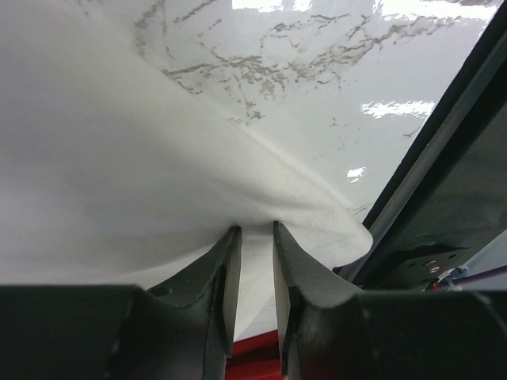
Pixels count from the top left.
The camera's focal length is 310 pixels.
Say whether the arm needs to shift left or right to align with the cloth at (x=127, y=174).
A. right
B. left
Answer:
B
